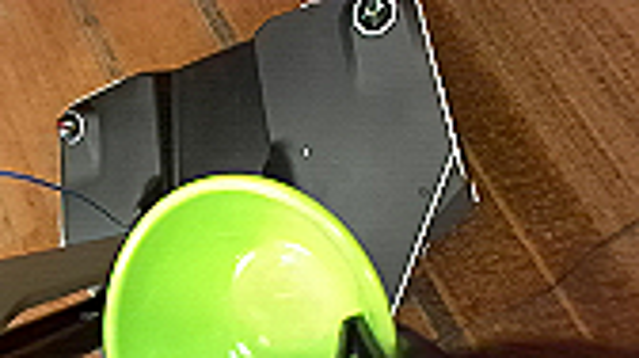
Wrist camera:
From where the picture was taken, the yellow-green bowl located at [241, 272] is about 16.4 centimeters away.
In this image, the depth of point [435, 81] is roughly 40.4 centimeters.
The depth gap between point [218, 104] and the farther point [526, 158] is 8.9 centimeters.
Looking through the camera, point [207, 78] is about 55.6 centimeters away.
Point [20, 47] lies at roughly 103.7 centimeters from the camera.
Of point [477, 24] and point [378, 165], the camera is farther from point [477, 24].
